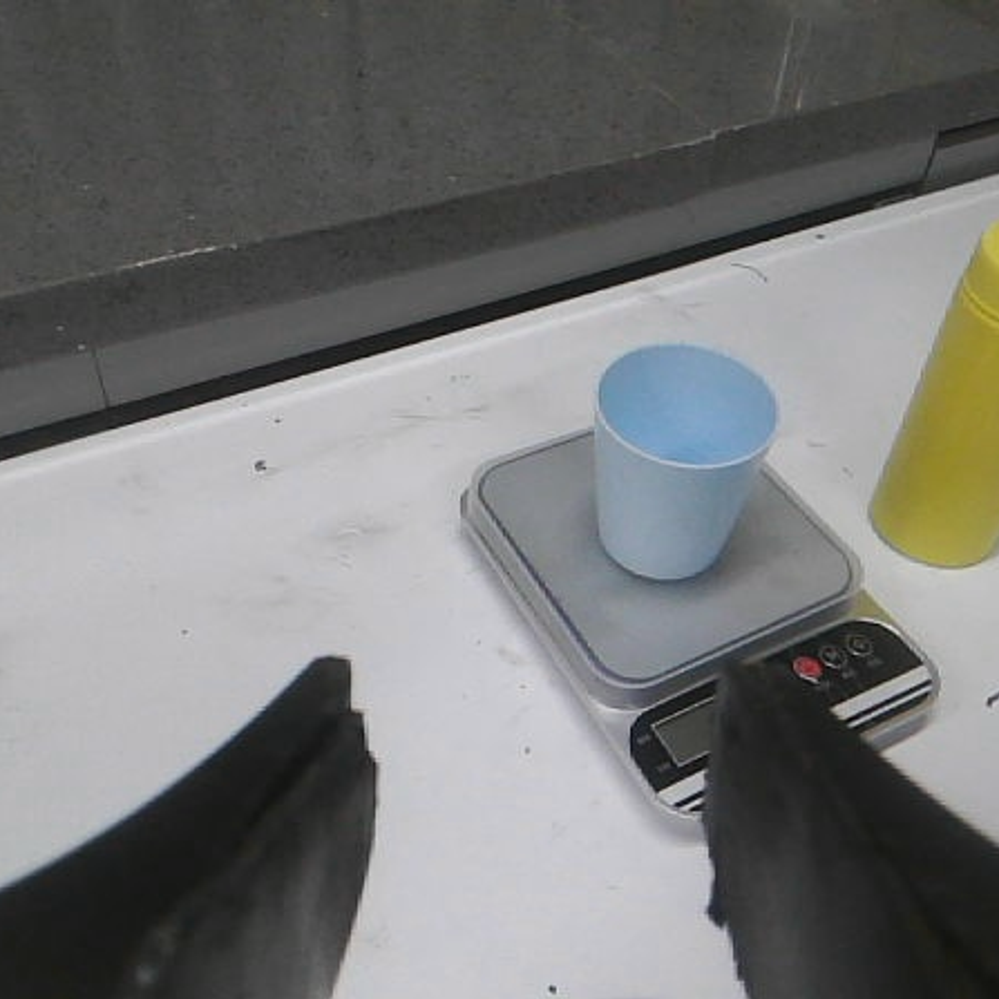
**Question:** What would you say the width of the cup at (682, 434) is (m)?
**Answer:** 0.065

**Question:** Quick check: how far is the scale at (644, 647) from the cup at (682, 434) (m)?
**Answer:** 0.096

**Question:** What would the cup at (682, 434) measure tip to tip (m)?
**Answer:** 0.098

